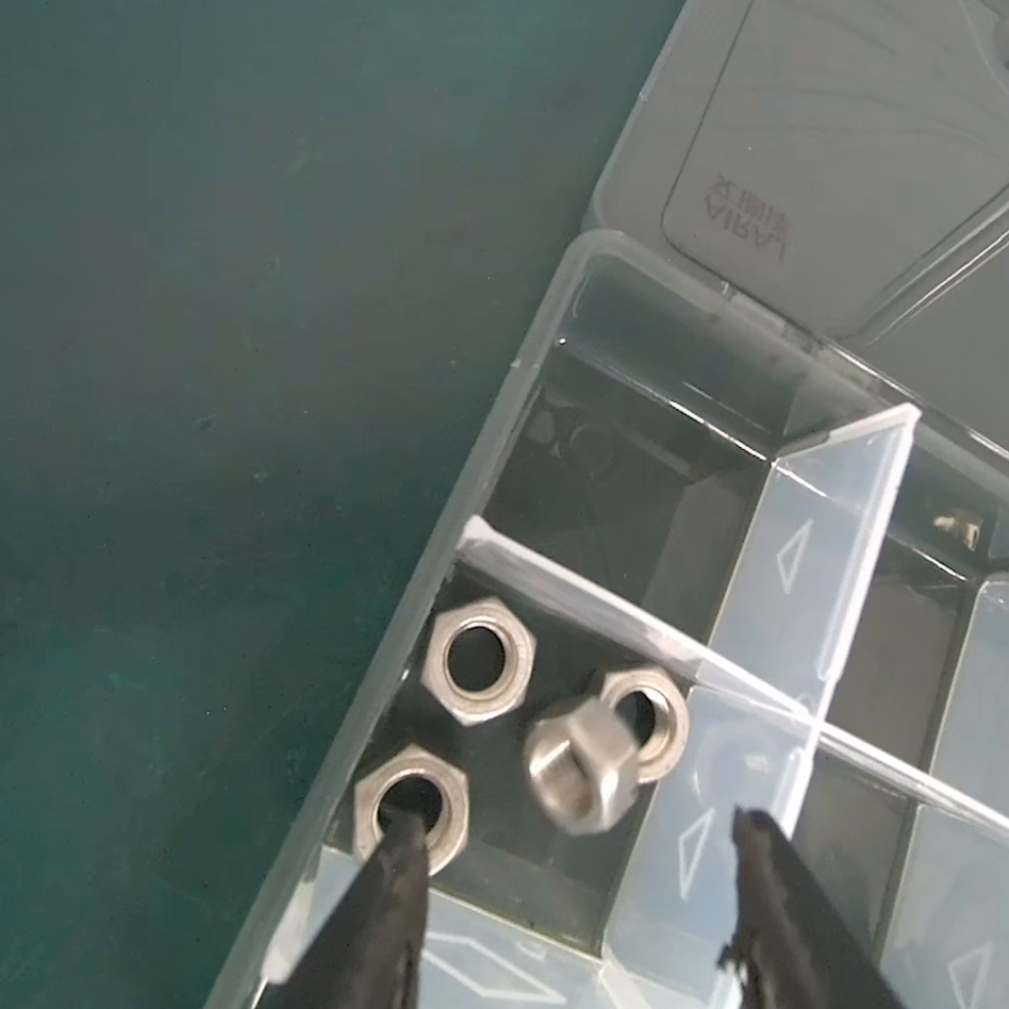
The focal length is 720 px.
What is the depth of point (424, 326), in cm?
18.3
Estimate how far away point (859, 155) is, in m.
0.222
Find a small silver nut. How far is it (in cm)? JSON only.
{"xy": [474, 703], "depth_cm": 15.7}
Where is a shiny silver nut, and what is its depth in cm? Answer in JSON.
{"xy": [580, 742], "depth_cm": 15.7}
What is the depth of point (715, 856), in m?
0.139
